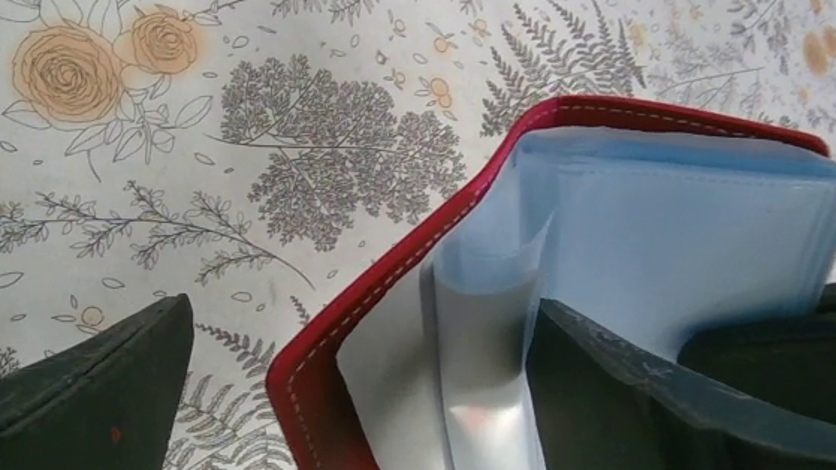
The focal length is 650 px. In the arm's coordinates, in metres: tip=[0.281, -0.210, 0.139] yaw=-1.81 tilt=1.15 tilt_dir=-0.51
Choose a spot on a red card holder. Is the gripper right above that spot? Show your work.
Red card holder: at (307, 389)
Where the gripper would land: (360, 313)
Offset right in the image ≈ -0.026 m
Offset up in the image ≈ -0.016 m
Image right, in the arm's axes = (cos(yaw), sin(yaw)) = (cos(-1.81), sin(-1.81)) = (-0.237, -0.972)
Image up, in the arm's axes = (-sin(yaw), cos(yaw)) = (0.972, -0.237)
Move = offset right × image right + offset up × image up = -0.026 × (-0.237, -0.972) + (-0.016) × (0.972, -0.237) = (-0.009, 0.029) m
Goal = tip + move = (0.281, -0.210) + (-0.009, 0.029) = (0.272, -0.181) m
Distance to move = √((-0.009)² + 0.029²) = 0.030 m
Lined up (within 0.02 m)? 0.030 ≥ 0.02, so no
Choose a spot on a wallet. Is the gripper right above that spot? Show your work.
Wallet: at (382, 312)
Where the gripper would land: (360, 313)
Offset right in the image ≈ -0.013 m (measured in the arm's xy plane; from this camera angle, the point appears right of the landing spot)
Offset up in the image ≈ -0.002 m
Image right, in the arm's axes = (cos(yaw), sin(yaw)) = (cos(-1.81), sin(-1.81)) = (-0.237, -0.972)
Image up, in the arm's axes = (-sin(yaw), cos(yaw)) = (0.972, -0.237)
Move = offset right × image right + offset up × image up = -0.013 × (-0.237, -0.972) + (-0.002) × (0.972, -0.237) = (0.001, 0.013) m
Goal = tip + move = (0.281, -0.210) + (0.001, 0.013) = (0.282, -0.197) m
Distance to move = √(0.001² + 0.013²) = 0.013 m
Lined up (within 0.02 m)? 0.013 < 0.02, so yes
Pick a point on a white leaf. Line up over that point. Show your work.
White leaf: at (60, 9)
Where the gripper would land: (360, 313)
Offset right in the image ≈ -0.063 m
Offset up in the image ≈ 0.122 m
Image right, in the arm's axes = (cos(yaw), sin(yaw)) = (cos(-1.81), sin(-1.81)) = (-0.237, -0.972)
Image up, in the arm's axes = (-sin(yaw), cos(yaw)) = (0.972, -0.237)
Move = offset right × image right + offset up × image up = -0.063 × (-0.237, -0.972) + 0.122 × (0.972, -0.237) = (0.134, 0.032) m
Goal = tip + move = (0.281, -0.210) + (0.134, 0.032) = (0.415, -0.178) m
Distance to move = √(0.134² + 0.032²) = 0.138 m
Lined up to begin with (within 0.02 m)? 0.138 ≥ 0.02, so no
